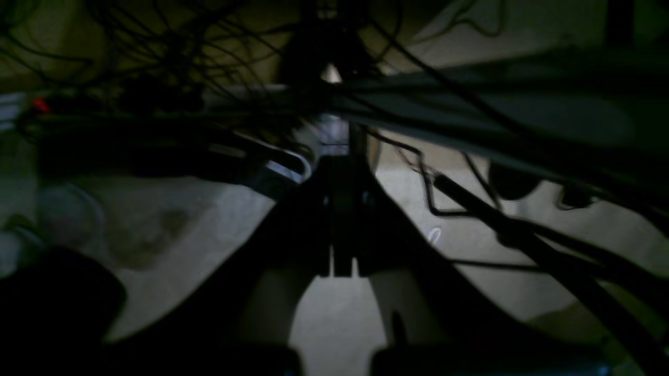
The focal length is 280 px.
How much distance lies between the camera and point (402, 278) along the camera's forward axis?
0.232 feet

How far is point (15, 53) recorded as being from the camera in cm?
47.9

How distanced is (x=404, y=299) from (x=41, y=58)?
2.414ft

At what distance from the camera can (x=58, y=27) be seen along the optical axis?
0.484m

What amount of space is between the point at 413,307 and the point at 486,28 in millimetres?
683

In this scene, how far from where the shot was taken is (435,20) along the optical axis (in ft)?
1.813

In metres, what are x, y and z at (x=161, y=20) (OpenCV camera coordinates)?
(-0.324, -0.310, 0.510)

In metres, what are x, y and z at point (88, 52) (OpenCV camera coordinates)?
(-0.453, -0.250, 0.503)

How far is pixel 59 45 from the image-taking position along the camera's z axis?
0.491m

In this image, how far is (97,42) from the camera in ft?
1.644

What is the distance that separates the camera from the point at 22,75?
490 mm

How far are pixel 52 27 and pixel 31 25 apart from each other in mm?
31

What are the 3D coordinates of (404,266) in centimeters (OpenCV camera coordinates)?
(1.6, 1.8, 6.9)

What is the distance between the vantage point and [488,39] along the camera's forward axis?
0.581m

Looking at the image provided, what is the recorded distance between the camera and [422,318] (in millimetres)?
62
